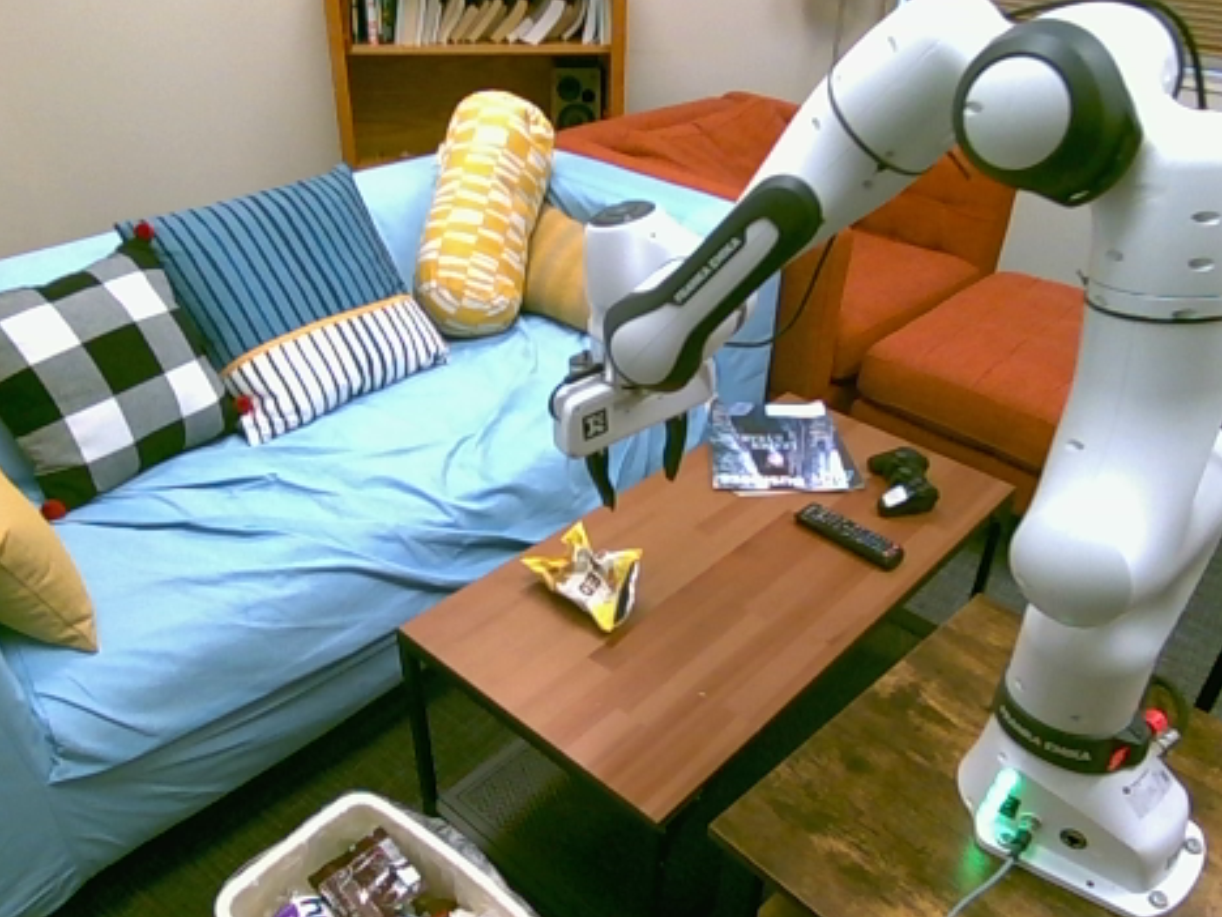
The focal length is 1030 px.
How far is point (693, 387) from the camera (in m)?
1.170
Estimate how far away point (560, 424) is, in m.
1.105
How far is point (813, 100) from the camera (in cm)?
80.8
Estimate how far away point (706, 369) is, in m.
1.161
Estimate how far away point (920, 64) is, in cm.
72.8
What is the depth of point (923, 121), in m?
0.754
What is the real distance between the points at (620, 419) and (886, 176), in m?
0.418
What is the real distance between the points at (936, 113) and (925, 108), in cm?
0.9
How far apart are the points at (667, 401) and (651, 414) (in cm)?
2.3
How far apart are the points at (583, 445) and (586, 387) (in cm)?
6.4
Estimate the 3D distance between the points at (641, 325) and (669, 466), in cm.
33.3
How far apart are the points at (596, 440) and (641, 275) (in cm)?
19.6
